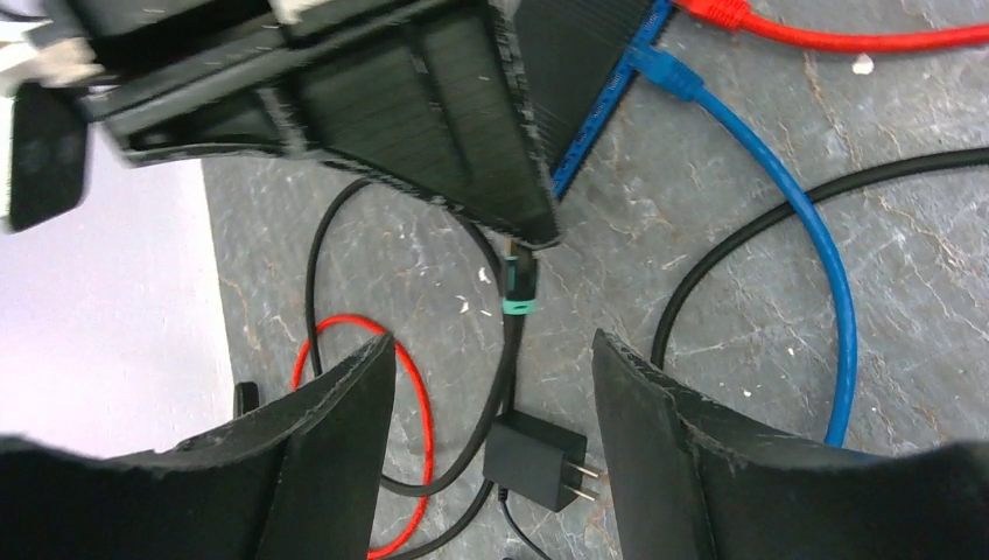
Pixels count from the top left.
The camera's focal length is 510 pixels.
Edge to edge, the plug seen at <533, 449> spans 6 cm.
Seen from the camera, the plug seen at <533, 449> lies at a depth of 26 cm.
